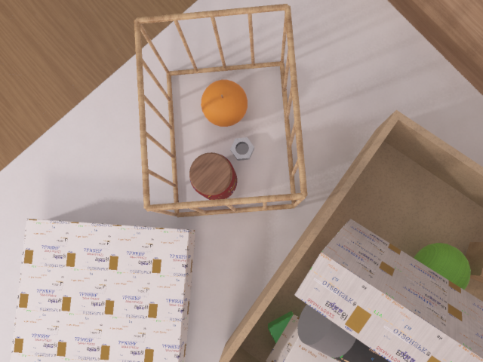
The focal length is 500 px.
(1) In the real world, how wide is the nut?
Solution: 3.5cm
